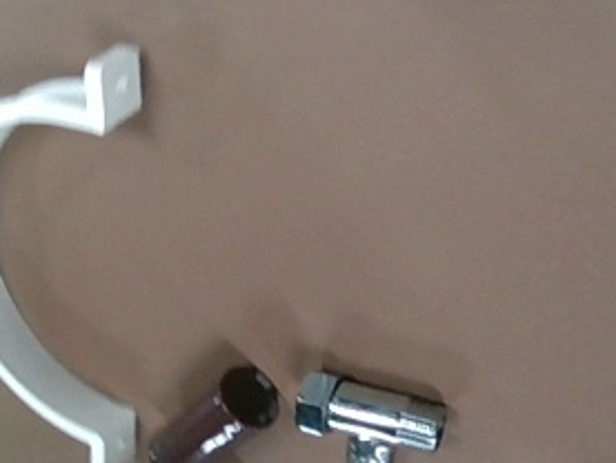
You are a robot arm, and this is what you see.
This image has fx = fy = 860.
Need depth of the metal fitting at pixel (x=372, y=415) from the camera. (Unit: metres) No need to be exact.
0.33
From the camera, how far is the point at (x=441, y=70) (metres)? No need to be exact.
0.29
Is the separation between the dark cylinder at pixel (x=210, y=421) and the camera under 0.5 meters? (yes/no)
yes
Measure the straight-line distance from the dark cylinder at pixel (x=210, y=421) to the metal fitting at pixel (x=372, y=415). (Unit: metres) No need to be exact.
0.07
What's the distance from my viewpoint to the point at (x=499, y=23) (metres)? No need to be exact.
0.27
the depth at the point at (x=256, y=323) (metres)? No need to be exact.
0.36
